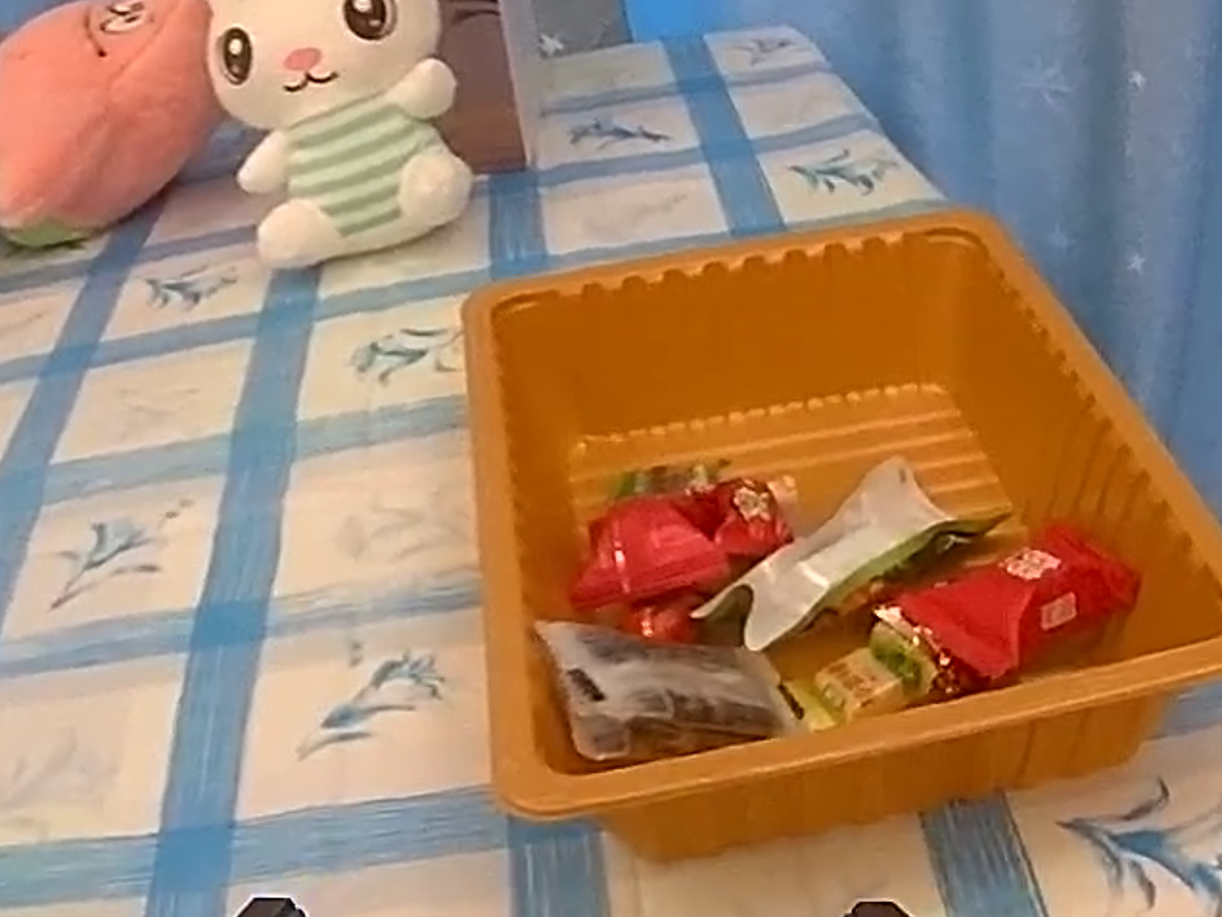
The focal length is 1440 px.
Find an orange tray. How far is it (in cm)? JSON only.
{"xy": [816, 357], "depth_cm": 55.9}
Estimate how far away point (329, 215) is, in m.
0.69
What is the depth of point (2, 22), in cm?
100.5
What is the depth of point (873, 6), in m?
0.89
